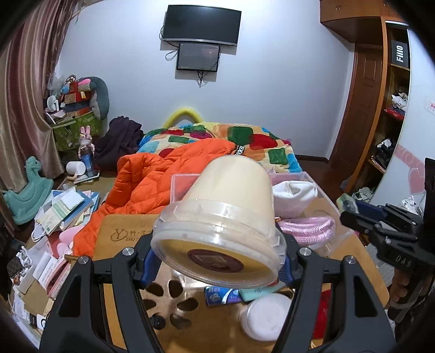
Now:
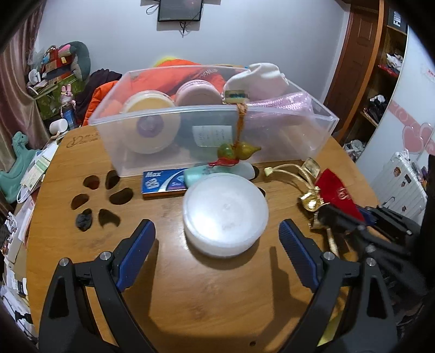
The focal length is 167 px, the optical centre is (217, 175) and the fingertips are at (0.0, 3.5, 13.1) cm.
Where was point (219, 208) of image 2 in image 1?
[269, 318]
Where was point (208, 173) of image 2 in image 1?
[258, 290]
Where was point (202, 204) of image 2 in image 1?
[259, 317]
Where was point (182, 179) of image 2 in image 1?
[237, 293]
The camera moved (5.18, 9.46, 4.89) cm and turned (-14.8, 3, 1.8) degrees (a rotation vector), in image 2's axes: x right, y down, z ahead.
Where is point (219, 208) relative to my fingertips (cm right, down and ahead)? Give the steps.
Match in image 1: (269, 318)
Lens distortion: too large to triangulate
Depth by eye ≈ 11.4 cm
Right of the camera = (x - centre x) × depth / focal length = (219 - 217) × 11.4 / 167 = 0.1 cm
Down from the camera = (y - centre y) × depth / focal length = (208 - 175) × 11.4 / 167 = 2.3 cm
From the fingertips = (right, down, depth) - fingertips = (0.1, 2.3, 11.4) - (0.0, 3.5, 13.1) = (0.1, -1.2, -1.7) cm
Between the fingers? maybe
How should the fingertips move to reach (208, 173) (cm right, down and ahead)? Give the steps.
Match in image 1: (258, 290)
Lens distortion: too large to triangulate
Depth by eye ≈ 14.8 cm
Right of the camera = (x - centre x) × depth / focal length = (208 - 217) × 14.8 / 167 = -0.8 cm
Down from the camera = (y - centre y) × depth / focal length = (173 - 175) × 14.8 / 167 = -0.2 cm
From the fingertips = (right, down, depth) - fingertips = (-0.8, -0.2, 14.8) - (0.0, 3.5, 13.1) = (-0.8, -3.7, 1.7) cm
Between the fingers? no
